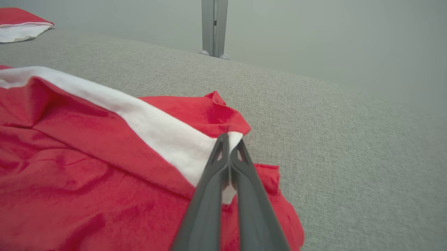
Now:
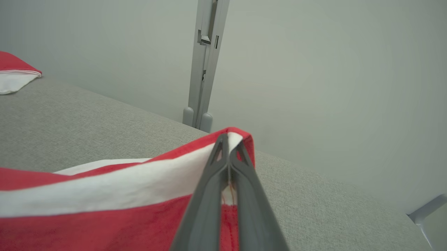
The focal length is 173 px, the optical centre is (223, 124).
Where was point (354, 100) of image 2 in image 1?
[388, 14]
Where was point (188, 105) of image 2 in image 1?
[203, 48]
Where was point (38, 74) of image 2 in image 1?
[51, 25]
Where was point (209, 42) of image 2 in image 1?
out of view
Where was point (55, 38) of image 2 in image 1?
out of view
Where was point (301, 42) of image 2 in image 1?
out of view
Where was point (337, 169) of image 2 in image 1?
[366, 100]
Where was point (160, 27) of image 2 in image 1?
out of view
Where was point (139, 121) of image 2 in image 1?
[159, 50]
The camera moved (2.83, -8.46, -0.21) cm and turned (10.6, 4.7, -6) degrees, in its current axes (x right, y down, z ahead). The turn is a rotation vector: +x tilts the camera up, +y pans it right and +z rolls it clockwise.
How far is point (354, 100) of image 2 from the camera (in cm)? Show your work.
Match in image 1: (388, 14)
Lens distortion: too large to triangulate
Depth by eye ≈ 49.4 cm
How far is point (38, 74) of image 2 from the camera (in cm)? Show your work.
Match in image 1: (51, 25)
Lens distortion: too large to triangulate
Depth by eye ≈ 38.6 cm
